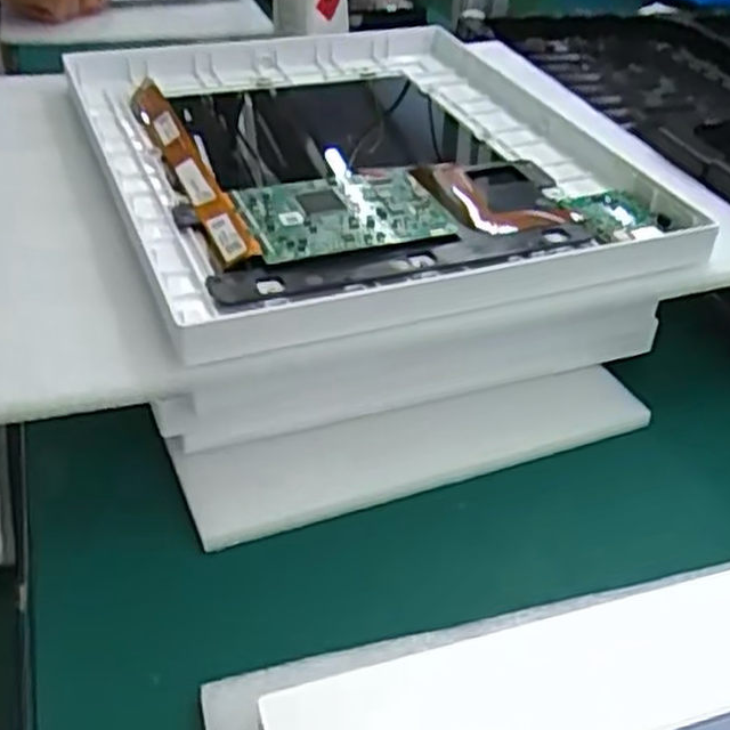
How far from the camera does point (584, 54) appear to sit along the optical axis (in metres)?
0.831

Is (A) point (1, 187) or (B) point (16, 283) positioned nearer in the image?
(B) point (16, 283)

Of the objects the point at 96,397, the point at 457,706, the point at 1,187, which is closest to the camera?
the point at 457,706

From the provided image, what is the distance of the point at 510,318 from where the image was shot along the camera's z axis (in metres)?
0.384

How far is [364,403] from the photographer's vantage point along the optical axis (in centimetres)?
41.5

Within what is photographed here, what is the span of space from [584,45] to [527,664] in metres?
0.694

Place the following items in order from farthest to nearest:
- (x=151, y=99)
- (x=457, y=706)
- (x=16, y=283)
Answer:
1. (x=151, y=99)
2. (x=16, y=283)
3. (x=457, y=706)

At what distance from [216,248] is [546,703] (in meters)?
0.231

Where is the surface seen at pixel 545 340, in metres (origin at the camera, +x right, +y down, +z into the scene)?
(0.087, -0.012, 0.425)

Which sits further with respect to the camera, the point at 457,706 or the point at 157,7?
the point at 157,7

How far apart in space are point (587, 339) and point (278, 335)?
0.171 m

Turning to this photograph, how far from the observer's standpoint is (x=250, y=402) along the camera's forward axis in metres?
0.373

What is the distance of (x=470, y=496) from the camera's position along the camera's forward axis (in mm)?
395

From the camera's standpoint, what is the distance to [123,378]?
1.086 feet

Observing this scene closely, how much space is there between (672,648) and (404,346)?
0.510ft

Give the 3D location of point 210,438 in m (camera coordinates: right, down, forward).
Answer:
(-0.068, 0.033, 0.396)

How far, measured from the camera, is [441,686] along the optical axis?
0.911 feet

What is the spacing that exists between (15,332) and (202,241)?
9.3cm

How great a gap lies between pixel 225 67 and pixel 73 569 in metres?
0.356

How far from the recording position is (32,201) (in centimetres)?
43.4

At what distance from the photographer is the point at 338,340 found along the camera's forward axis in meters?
0.359

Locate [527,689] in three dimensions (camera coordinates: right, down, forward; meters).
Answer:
(0.051, 0.102, 0.276)

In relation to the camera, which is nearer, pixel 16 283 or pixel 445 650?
pixel 445 650
